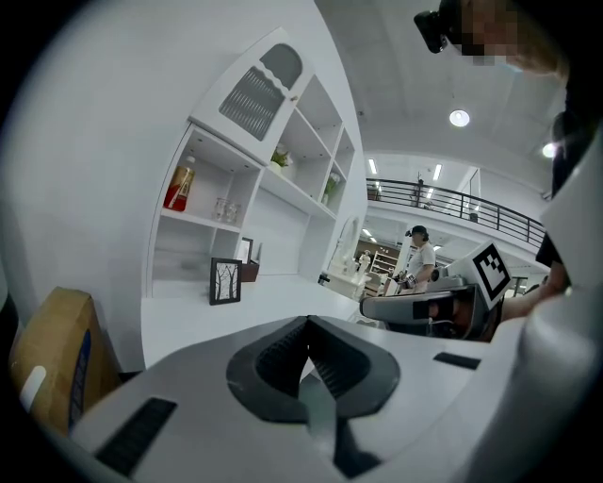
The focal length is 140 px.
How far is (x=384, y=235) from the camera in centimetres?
452.5

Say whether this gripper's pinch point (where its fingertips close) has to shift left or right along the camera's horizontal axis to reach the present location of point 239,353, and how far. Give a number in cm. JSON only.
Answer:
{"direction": "left", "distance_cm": 3.8}

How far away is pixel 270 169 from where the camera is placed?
1.640ft

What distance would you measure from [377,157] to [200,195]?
18.008ft

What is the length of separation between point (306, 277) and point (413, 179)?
4984 mm

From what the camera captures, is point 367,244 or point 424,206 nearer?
point 424,206

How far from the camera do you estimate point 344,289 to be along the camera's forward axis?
1.515 m

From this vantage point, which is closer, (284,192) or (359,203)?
(284,192)

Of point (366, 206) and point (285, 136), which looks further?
point (366, 206)

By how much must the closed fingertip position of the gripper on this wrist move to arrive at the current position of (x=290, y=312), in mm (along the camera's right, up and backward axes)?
(-60, -219, -421)

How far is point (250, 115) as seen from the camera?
1.171 ft

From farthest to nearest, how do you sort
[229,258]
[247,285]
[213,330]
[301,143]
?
[301,143], [247,285], [229,258], [213,330]

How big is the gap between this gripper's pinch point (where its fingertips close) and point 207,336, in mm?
334

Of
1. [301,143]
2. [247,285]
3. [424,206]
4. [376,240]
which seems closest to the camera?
[247,285]

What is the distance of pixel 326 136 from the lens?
836mm

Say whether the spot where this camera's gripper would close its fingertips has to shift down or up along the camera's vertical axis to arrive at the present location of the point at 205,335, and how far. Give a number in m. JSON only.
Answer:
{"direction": "down", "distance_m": 0.168}

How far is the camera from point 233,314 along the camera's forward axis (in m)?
0.393

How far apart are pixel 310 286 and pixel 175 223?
84.5 cm

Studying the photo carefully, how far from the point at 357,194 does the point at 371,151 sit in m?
3.139

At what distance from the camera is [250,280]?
2.248ft

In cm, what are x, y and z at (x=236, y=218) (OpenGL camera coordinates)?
(-24.4, 9.2, -47.9)

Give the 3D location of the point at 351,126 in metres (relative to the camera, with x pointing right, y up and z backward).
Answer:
(0.547, 1.333, -1.302)

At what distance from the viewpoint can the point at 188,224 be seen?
0.519 meters

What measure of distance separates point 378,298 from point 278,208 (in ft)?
2.818

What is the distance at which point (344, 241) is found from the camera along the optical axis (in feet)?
5.965

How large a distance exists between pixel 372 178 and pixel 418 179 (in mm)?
1542

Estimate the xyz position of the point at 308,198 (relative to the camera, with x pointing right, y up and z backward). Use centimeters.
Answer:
(2.5, 24.1, -73.2)
